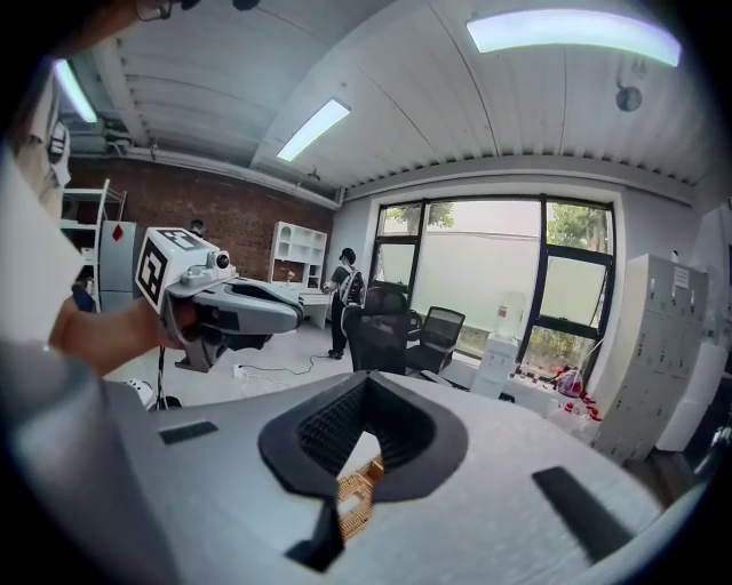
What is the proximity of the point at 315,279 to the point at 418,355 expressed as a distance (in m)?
2.584

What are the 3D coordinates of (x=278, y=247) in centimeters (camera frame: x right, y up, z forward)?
(-159.4, 69.5, 280.2)

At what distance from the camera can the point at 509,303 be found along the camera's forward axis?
1.392 meters

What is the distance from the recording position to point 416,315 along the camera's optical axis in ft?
8.274

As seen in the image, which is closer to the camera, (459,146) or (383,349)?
(383,349)

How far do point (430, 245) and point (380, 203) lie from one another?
1378 mm

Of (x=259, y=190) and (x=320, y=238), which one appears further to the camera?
(x=320, y=238)

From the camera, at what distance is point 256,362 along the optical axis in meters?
1.811

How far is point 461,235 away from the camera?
7.521 ft

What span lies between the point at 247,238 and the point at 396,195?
8.871 ft

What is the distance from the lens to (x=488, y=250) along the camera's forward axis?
6.682 feet

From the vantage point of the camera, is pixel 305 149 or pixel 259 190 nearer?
pixel 305 149

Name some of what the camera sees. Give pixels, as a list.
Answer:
- box [357,493]

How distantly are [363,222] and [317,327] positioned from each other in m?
2.311

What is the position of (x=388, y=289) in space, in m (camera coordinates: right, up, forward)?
(0.134, -0.021, 1.171)

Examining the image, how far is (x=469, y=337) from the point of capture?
216.7cm

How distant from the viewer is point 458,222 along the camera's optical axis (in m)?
2.327

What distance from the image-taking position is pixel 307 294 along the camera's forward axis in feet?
10.318
